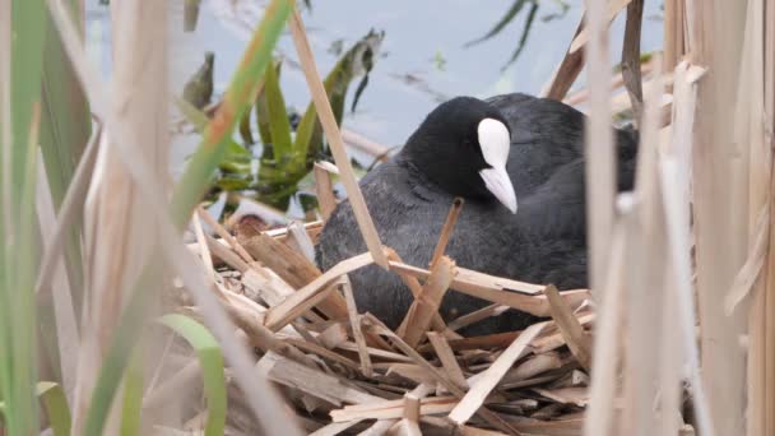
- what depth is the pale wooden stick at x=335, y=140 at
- 155.3 cm
